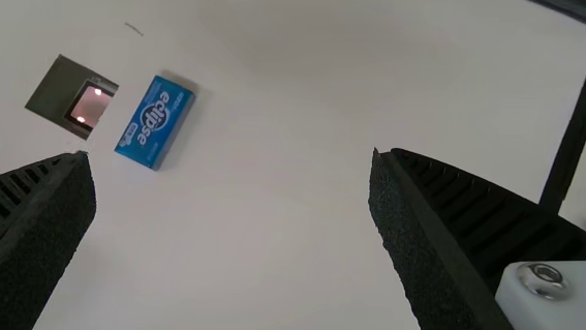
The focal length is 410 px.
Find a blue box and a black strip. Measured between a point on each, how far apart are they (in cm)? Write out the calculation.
Blue box: at (158, 118), depth ~ 35.3 cm
Black strip: at (574, 141), depth ~ 36.4 cm
Offset in the image plane ~ 37.3 cm
Depth offset = 36.4 - 35.3 = 1.1 cm
Total distance = sqrt(offset in the image plane**2 + depth offset**2) = sqrt(37.3**2 + 1.1**2) = 37.3 cm
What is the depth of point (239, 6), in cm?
39.8
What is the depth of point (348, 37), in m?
0.389
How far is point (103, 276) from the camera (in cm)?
34.7
